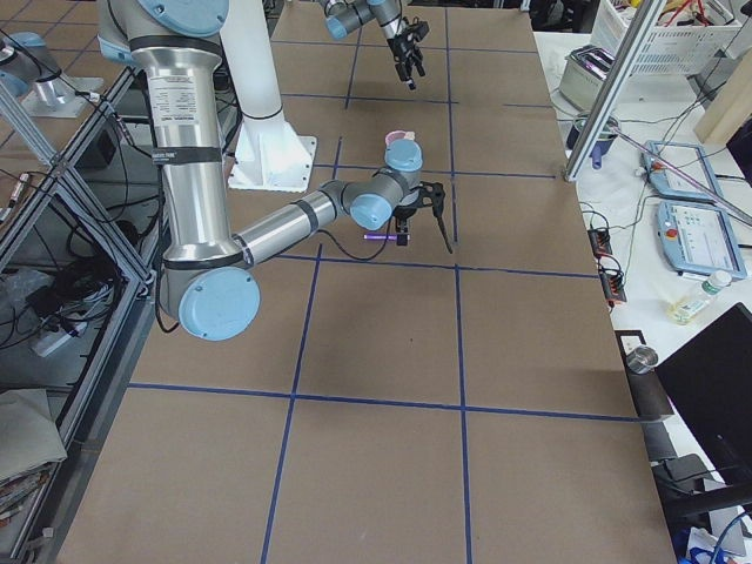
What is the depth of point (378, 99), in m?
1.710
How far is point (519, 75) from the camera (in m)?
1.805
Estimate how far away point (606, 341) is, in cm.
110.8
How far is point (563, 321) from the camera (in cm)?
113.8
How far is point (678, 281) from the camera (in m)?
1.335
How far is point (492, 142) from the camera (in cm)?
156.2
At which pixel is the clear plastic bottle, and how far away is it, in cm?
(684, 309), 120.8 cm
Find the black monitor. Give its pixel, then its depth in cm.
(707, 382), 85.8 cm
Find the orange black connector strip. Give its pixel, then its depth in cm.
(613, 282), 128.1 cm
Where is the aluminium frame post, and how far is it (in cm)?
(643, 27), 102.9 cm
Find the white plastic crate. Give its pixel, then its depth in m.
(684, 33), 1.831 m
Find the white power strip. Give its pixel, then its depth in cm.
(41, 347), 186.8 cm
